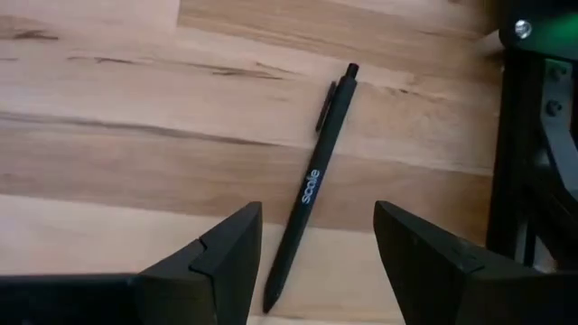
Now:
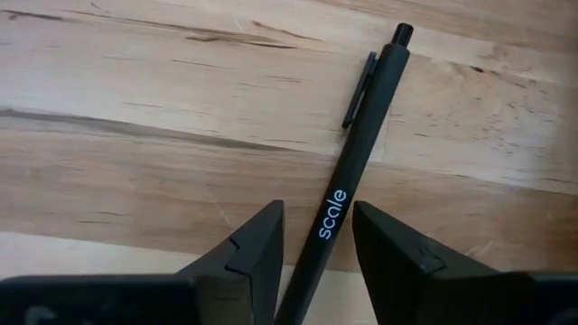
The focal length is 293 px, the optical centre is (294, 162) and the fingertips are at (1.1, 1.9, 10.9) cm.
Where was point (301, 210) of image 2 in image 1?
[289, 185]
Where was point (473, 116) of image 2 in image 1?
[402, 122]
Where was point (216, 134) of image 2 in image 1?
[232, 136]
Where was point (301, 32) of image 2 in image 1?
[287, 68]
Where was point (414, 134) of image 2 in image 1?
[363, 134]
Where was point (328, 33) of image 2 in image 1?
[304, 69]
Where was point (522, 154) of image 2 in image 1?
[438, 147]
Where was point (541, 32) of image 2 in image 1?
[445, 67]
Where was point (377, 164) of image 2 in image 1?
[338, 154]
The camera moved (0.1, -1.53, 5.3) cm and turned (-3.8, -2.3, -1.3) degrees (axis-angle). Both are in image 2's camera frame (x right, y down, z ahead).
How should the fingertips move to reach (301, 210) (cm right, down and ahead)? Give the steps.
Match in image 1: (289, 185)
Lens distortion: small
Without the rotation = (289, 185) rotated by (3.8, 2.3, 1.3) degrees = (300, 166)
Parallax in y = 166 - 210 = -44 px
Pixels from centre = 166 - 162 = 4 px
Depth = (focal length × move down - pixels from centre × move ahead) / parallax = (293 × (-1.53) - 4 × 5.3) / (-44) = (-448.29 - 21.2) / (-44) = -469.49 / (-44) = 10.7 cm
Right of the camera = (x - centre x) × depth / focal length = (301 - 294) × 10.7 / 293 = 0.3 cm
Down from the camera = (y - centre y) × depth / focal length = (210 - 162) × 10.7 / 293 = 1.8 cm
From the fingertips = (right, down, depth) - fingertips = (0.3, 1.8, 10.7) - (1.1, 1.9, 10.9) = (-0.8, -0.1, -0.2) cm
If I closed now, would that point be between the fingertips? yes
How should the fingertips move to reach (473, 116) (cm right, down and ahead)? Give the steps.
Match in image 1: (402, 122)
Lens distortion: small
Without the rotation = (402, 122) rotated by (3.8, 2.3, 1.3) degrees = (418, 104)
Parallax in x = 418 - 473 = -55 px
Pixels from centre = 418 - 294 = 124 px
Depth = (focal length × move right - pixels from centre × move ahead) / parallax = (293 × 0.1 - 124 × 5.3) / (-55) = (29.3 - 657.2) / (-55) = -627.9 / (-55) = 11.4 cm
Right of the camera = (x - centre x) × depth / focal length = (473 - 294) × 11.4 / 293 = 7.0 cm
Down from the camera = (y - centre y) × depth / focal length = (116 - 162) × 11.4 / 293 = -1.8 cm
From the fingertips = (right, down, depth) - fingertips = (7.0, -1.8, 11.4) - (1.1, 1.9, 10.9) = (5.9, -3.7, 0.5) cm
If I closed now, would that point be between the fingertips? no
